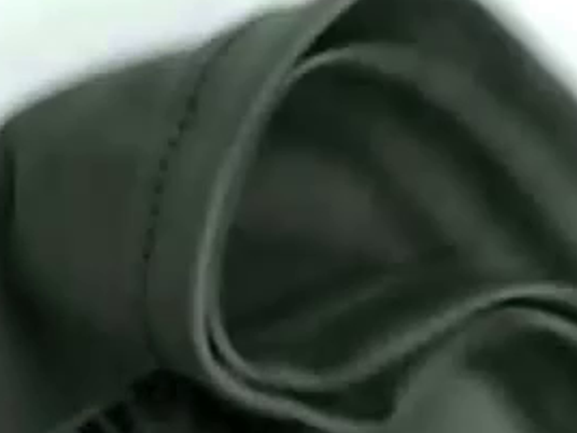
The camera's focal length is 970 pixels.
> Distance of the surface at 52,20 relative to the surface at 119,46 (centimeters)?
1.2 centimeters
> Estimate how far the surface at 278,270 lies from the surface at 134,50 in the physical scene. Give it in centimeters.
4.5 centimeters
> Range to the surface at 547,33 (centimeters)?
17.1 centimeters
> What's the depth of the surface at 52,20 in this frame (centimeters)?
16.4 centimeters
